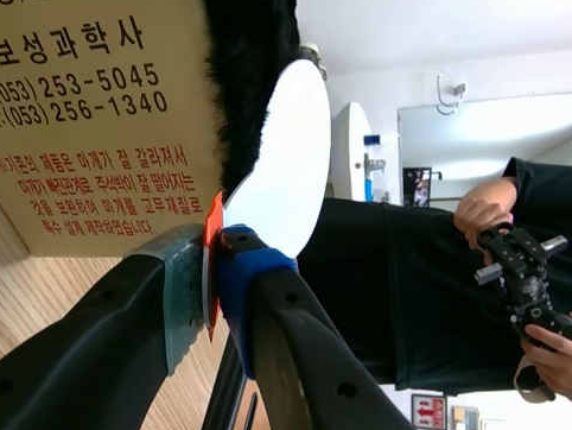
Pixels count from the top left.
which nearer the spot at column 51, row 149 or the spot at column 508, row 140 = The spot at column 51, row 149
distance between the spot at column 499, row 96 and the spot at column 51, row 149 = 91.8 inches
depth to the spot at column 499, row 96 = 85.3 inches
